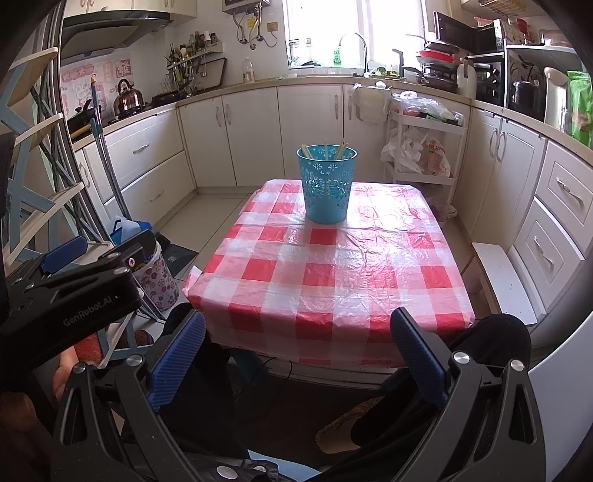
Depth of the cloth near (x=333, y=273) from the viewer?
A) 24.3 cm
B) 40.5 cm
B
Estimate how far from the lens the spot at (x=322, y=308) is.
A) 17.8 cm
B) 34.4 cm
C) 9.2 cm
B
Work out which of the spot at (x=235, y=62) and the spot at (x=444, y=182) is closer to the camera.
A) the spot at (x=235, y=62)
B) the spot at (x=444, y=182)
B
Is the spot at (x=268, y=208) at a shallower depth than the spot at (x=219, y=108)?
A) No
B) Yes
B
